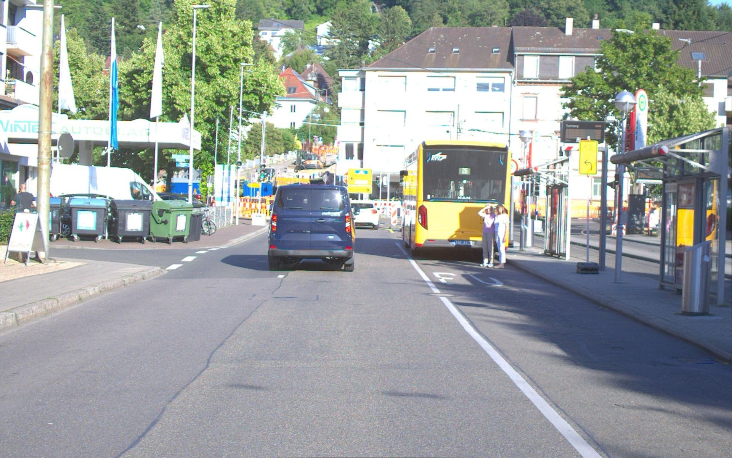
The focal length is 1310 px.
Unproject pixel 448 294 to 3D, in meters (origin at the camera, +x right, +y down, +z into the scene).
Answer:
(1.54, 1.24, 23.54)

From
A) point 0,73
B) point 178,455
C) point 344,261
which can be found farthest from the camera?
point 0,73

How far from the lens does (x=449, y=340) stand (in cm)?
1560

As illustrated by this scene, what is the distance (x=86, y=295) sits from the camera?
20878 mm

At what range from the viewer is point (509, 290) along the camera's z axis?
2528 cm

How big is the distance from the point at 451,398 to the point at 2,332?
7308mm

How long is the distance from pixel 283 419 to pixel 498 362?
4.28m

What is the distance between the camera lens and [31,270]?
87.6 feet

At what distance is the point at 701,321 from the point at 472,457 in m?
10.3

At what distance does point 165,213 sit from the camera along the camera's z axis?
146 ft

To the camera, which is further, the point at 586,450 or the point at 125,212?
the point at 125,212

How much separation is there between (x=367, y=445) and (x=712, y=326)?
32.2 feet

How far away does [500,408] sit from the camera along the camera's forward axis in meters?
10.3

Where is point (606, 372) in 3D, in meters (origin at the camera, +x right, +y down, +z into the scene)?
(2.43, 1.47, 13.05)

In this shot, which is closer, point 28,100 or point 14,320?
point 14,320

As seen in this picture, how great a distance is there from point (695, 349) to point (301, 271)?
15.3m

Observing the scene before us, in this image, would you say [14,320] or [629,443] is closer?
[629,443]

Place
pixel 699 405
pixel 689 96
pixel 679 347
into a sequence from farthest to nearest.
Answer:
1. pixel 689 96
2. pixel 679 347
3. pixel 699 405

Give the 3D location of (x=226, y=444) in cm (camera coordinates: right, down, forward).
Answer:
(-90, 143, 857)

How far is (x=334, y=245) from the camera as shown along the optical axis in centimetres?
2892

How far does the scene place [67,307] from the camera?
63.7 ft

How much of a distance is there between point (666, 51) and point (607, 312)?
5488 cm

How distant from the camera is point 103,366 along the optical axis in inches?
500
